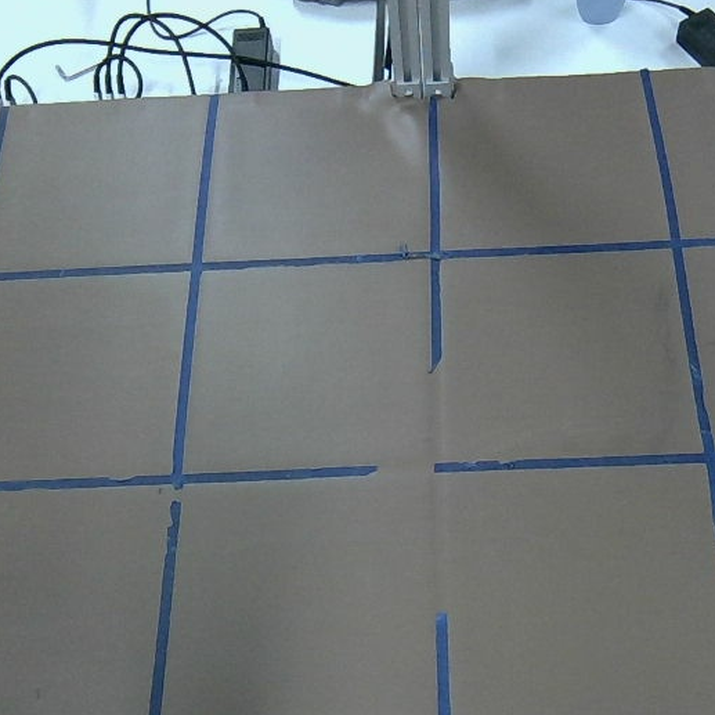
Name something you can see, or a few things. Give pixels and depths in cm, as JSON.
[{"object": "blue cup on desk", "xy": [596, 4], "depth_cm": 118.4}, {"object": "black power adapter", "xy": [703, 36], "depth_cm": 116.8}]
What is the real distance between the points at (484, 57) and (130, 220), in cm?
49.5
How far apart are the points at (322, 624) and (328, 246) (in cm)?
39.8
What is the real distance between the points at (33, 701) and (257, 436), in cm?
30.2
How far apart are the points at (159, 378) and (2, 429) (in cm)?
15.7
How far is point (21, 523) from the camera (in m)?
0.882
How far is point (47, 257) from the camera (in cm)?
100.6
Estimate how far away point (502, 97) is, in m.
1.060
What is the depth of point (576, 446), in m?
0.888
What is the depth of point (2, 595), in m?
0.859
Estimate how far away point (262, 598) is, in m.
0.840
